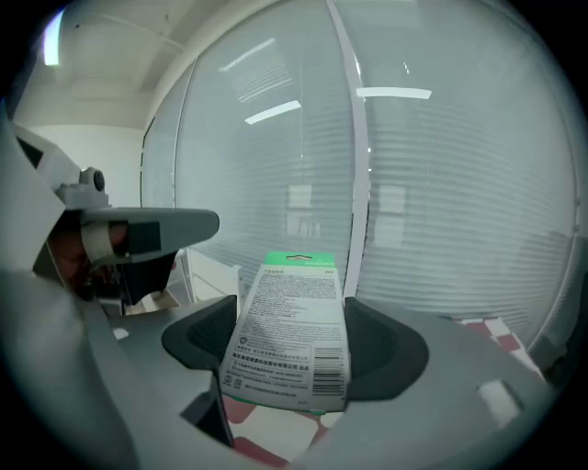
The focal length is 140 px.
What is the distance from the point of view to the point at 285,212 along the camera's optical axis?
406 millimetres

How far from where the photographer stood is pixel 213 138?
0.489 meters

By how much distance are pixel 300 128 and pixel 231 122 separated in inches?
12.60

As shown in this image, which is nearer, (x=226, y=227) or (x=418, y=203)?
(x=418, y=203)

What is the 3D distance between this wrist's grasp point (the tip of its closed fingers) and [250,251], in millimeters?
416

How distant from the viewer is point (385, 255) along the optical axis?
307mm

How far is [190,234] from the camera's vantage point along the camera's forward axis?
8.7 cm

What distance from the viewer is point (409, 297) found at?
0.290 meters

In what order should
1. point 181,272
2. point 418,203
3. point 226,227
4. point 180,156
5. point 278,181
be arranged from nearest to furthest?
1. point 418,203
2. point 278,181
3. point 226,227
4. point 180,156
5. point 181,272

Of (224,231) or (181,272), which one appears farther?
(181,272)

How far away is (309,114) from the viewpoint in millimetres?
317

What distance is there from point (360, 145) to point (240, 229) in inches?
18.14

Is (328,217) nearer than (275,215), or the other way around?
(328,217)

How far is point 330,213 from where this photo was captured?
0.351m

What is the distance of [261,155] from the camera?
40.6 centimetres

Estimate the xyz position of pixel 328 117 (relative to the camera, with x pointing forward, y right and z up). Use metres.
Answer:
(0.299, 0.090, 0.308)

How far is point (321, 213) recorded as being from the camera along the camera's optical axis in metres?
0.362

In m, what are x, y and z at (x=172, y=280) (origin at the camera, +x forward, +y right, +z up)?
(0.977, -1.103, -0.428)

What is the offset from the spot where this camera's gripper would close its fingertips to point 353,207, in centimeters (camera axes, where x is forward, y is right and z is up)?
(21.2, 14.9, 11.4)

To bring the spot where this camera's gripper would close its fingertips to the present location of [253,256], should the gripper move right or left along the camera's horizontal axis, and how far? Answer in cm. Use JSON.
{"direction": "left", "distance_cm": 14.4}

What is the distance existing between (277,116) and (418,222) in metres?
0.491

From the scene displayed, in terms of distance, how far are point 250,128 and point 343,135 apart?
0.320m

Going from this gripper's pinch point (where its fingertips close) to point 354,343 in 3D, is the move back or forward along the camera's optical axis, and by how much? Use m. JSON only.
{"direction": "back", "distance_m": 0.040}

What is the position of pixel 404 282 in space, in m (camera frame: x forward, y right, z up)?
(0.292, 0.284, -0.127)

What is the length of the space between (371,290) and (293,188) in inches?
14.04

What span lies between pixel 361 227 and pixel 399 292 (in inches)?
8.25

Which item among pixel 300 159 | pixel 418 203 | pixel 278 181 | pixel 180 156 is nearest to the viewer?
pixel 418 203
